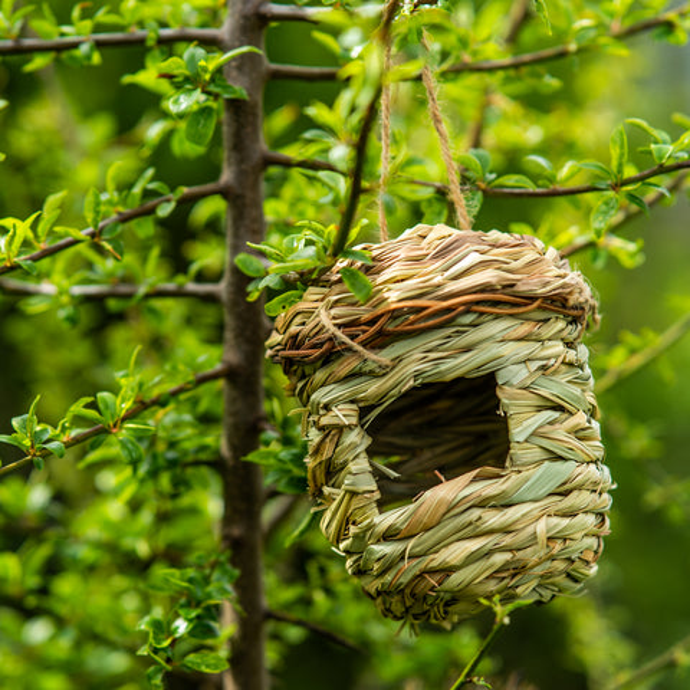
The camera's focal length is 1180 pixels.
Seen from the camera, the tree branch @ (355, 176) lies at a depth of 32.6 cm.
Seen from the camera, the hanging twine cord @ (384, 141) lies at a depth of 35.2 cm.
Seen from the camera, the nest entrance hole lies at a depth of 43.5 cm.
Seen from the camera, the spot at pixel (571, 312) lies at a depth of 34.9 cm.
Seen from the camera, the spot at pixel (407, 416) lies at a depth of 42.9 cm.
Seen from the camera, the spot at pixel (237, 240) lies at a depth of 43.3 cm.
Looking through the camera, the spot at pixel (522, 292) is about 34.0 cm away.
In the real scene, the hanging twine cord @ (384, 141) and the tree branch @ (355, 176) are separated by 3.0 cm, point to point.
